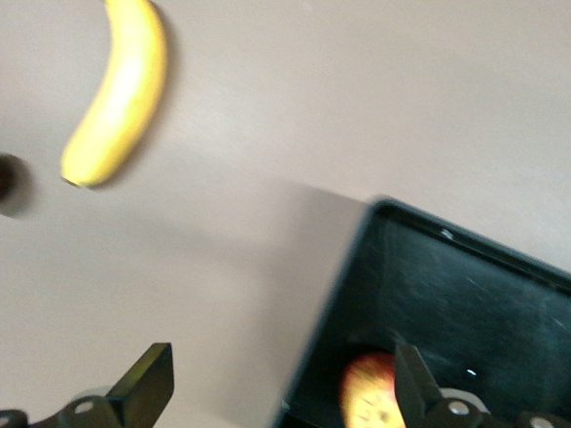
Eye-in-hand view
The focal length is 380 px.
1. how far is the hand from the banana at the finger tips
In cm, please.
Approximately 26.8 cm
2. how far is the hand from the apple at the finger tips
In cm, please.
Approximately 16.5 cm
